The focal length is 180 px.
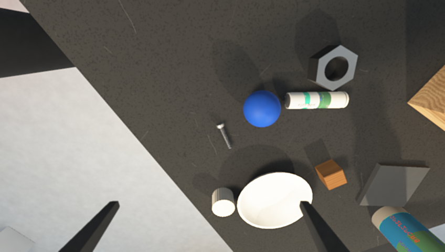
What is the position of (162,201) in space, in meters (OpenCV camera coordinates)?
(-0.484, 0.605, 1.418)

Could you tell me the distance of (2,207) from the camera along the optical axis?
1.375 metres

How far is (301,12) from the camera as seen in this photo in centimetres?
17.5

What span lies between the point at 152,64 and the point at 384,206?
40.9 cm

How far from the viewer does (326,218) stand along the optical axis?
0.982 feet

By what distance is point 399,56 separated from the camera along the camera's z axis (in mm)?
197

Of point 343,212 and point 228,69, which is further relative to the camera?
point 343,212

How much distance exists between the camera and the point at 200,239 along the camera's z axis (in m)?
1.627

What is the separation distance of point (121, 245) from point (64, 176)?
82.8 centimetres

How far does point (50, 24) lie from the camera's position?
171 millimetres

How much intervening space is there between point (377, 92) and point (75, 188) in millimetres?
1776

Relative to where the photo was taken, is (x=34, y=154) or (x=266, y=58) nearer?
(x=266, y=58)

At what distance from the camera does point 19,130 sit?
1124 mm

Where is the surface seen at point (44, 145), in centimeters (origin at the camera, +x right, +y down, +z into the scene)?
(-117.7, 12.7, 117.4)

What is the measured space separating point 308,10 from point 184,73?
0.140m

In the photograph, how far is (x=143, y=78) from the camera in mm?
195

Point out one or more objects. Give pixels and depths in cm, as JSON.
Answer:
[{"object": "tile", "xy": [391, 184], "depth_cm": 26.5}, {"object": "cube", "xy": [331, 174], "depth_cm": 23.0}, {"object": "ball", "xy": [262, 108], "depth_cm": 17.4}, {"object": "battery", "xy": [315, 99], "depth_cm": 19.4}, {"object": "bolt", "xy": [224, 133], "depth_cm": 21.9}, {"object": "nut", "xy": [339, 70], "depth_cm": 19.1}]

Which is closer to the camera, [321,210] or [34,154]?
[321,210]
